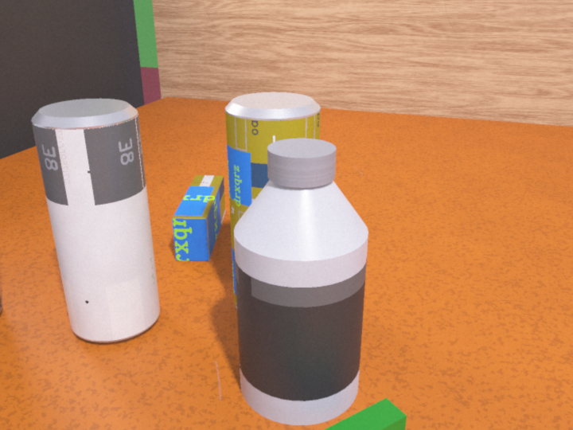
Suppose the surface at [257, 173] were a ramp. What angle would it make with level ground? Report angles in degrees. 90 degrees
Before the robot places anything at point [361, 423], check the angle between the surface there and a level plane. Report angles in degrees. 0 degrees
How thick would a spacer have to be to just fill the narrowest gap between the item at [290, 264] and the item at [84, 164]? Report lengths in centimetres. 7 centimetres
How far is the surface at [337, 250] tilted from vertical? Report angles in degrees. 36 degrees
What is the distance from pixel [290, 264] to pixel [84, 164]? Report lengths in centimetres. 12 centimetres
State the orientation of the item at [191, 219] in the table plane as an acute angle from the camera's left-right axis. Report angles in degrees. 88 degrees
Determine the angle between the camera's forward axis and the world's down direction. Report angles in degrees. 66 degrees
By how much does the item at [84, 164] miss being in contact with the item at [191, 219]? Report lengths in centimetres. 5 centimetres
